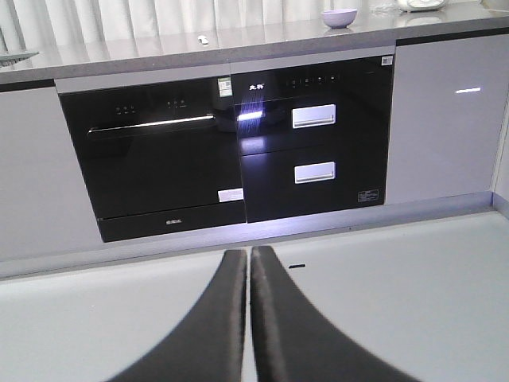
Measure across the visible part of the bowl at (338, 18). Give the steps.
True size ≈ 11.6 cm
Opposite edges: (322, 20), (355, 16)
Size in pixels = √((355 - 322)² + (20 - 16)²) = 33 px
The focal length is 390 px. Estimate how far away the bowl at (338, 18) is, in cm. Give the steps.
Distance from the camera = focal length × true size / size in pixels = 390 × 11.6 / 33 = 137.1 cm
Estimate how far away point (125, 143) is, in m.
1.43
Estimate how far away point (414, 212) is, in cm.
172.1
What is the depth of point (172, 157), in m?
1.48
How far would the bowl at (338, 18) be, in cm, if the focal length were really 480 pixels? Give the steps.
Distance from the camera = focal length × true size / size in pixels = 480 × 11.6 / 33 = 168.7 cm
